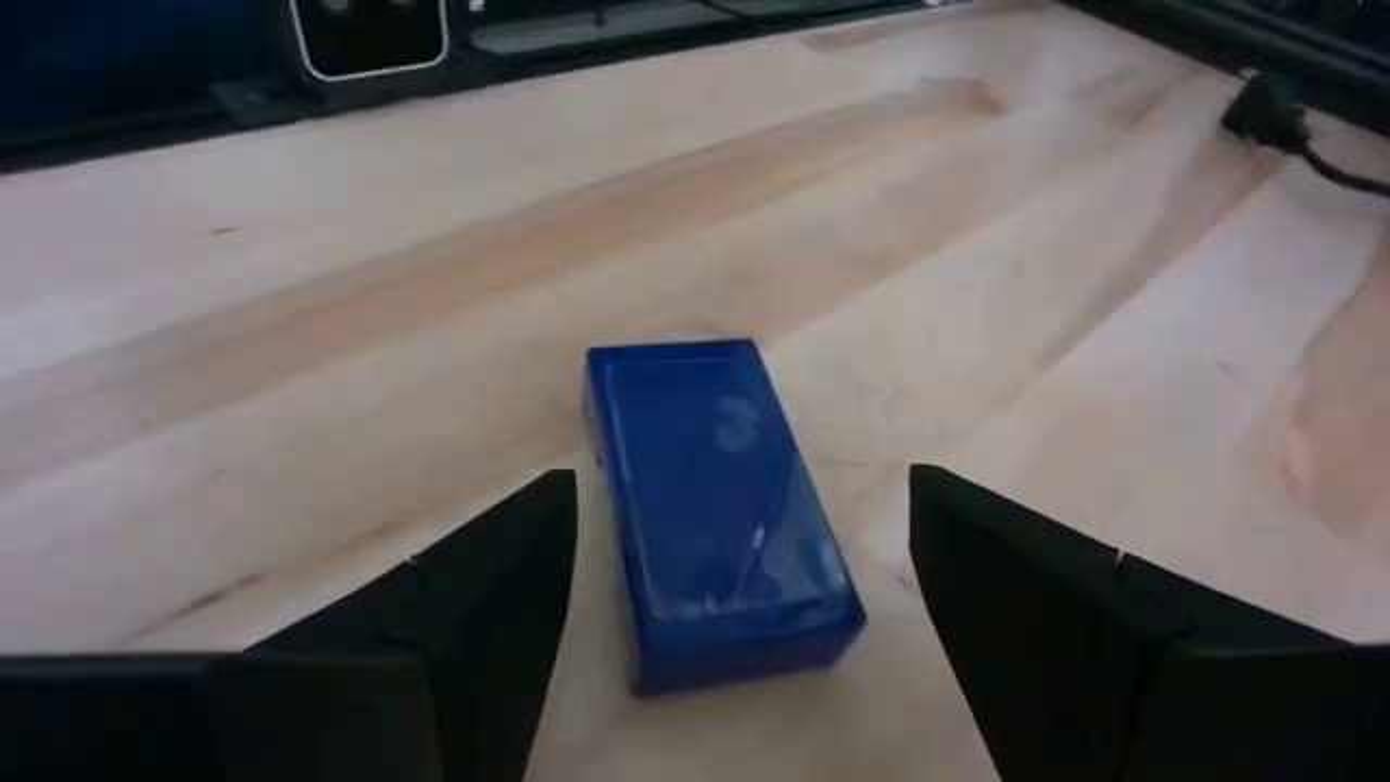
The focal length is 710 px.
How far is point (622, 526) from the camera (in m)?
0.107
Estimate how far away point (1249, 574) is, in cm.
13.9
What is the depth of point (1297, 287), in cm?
22.4
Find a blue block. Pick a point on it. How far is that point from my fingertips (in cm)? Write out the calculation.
Where the fingertips would meet: at (759, 506), depth ≈ 10.9 cm
Blue block: at (741, 587), depth ≈ 10.1 cm
Forward = object depth - fingertip depth = 10.1 - 10.9 = -0.8 cm
Right of the fingertips ≈ -0.3 cm
Down from the fingertips ≈ 1.0 cm
Distance = sqrt(forward^2 + right^2 + down^2) = sqrt((-0.8)^2 + (-0.3)^2 + 1.0^2) = 1.3 cm
